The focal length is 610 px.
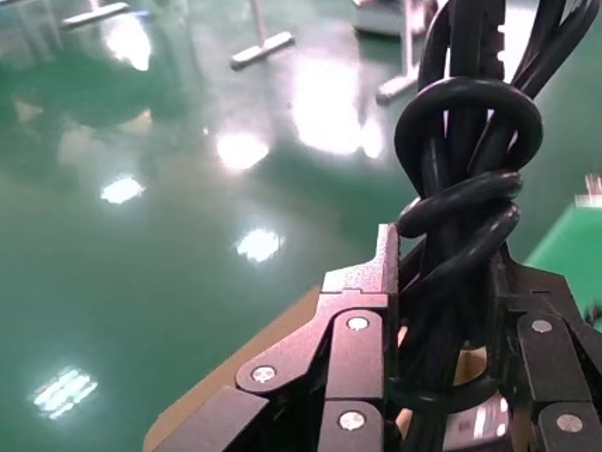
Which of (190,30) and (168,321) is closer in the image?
(168,321)

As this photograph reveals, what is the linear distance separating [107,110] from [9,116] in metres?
0.469

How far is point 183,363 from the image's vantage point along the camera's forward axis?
1.730 meters

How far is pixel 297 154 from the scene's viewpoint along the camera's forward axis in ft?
8.413

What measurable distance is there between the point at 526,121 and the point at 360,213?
2046 mm

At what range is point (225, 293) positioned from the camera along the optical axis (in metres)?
1.932

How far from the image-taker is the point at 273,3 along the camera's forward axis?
4248mm

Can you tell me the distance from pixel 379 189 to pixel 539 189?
591 mm

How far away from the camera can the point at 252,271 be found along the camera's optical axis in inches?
78.91

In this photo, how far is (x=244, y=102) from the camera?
3.039 meters

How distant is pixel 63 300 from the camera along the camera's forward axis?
6.617 feet

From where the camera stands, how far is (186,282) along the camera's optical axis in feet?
6.589

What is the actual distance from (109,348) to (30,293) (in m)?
0.410

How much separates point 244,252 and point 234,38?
2057 millimetres

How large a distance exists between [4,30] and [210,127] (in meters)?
2.181

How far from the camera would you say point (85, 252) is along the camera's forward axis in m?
2.203

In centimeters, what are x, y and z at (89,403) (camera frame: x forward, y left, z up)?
(166.8, 53.3, -45.7)

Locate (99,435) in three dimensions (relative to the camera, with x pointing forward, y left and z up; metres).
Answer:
(1.580, 0.484, -0.514)

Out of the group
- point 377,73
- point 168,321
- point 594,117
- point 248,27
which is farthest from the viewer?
point 248,27

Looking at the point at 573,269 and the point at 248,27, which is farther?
the point at 248,27

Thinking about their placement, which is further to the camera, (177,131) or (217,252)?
(177,131)

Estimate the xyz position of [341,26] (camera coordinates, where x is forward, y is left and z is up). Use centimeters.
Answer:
(375.8, -25.5, 121.2)

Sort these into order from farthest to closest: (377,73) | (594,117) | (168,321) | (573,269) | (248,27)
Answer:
(248,27) > (377,73) > (594,117) > (168,321) > (573,269)
